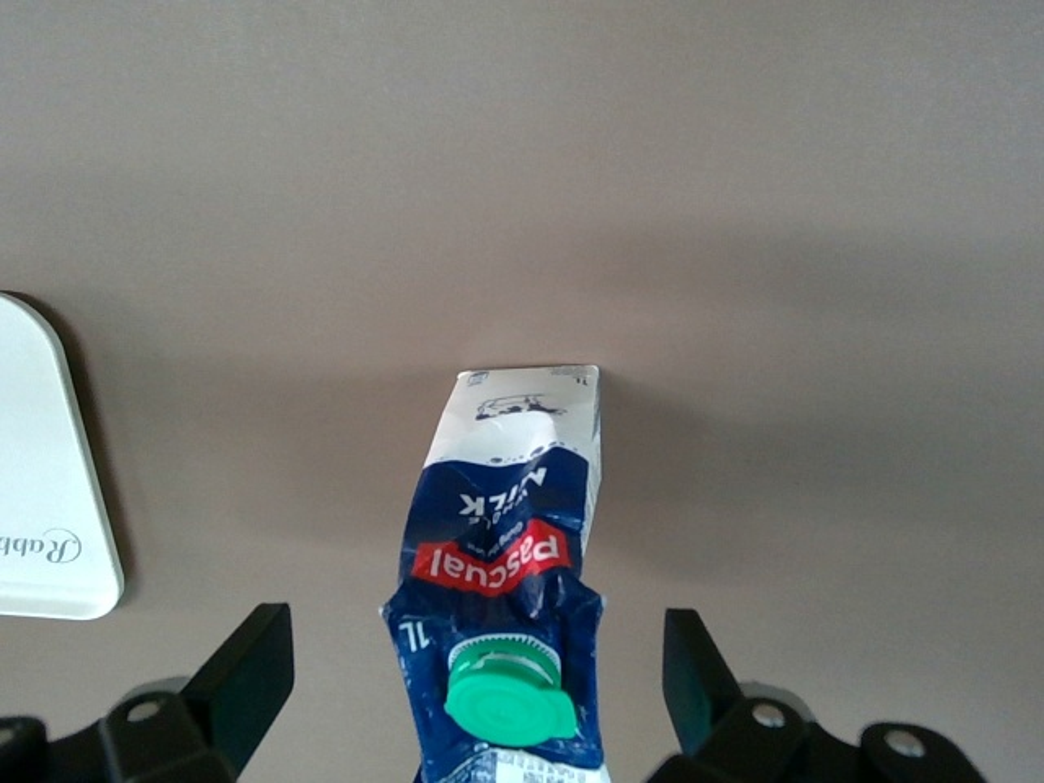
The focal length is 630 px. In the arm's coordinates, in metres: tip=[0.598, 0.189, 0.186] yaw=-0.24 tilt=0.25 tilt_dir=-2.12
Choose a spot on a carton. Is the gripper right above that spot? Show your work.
Carton: pixel (508, 540)
Spot straight below the gripper: (499, 547)
Offset right in the image: about 0.003 m
Offset up in the image: about 0.002 m
Image right, in the arm's axes = (cos(yaw), sin(yaw)) = (cos(-0.24), sin(-0.24)) = (0.971, -0.238)
Image up, in the arm's axes = (-sin(yaw), cos(yaw)) = (0.238, 0.971)
Move = offset right * image right + offset up * image up = 0.003 * (0.971, -0.238) + 0.002 * (0.238, 0.971) = (0.003, 0.001) m
Goal = tip + move = (0.598, 0.189) + (0.003, 0.001) = (0.601, 0.190) m
Length of the move = sqrt(0.003^2 + 0.001^2) = 0.003 m
Lined up (within 0.02 m)? 0.003 < 0.02, so yes
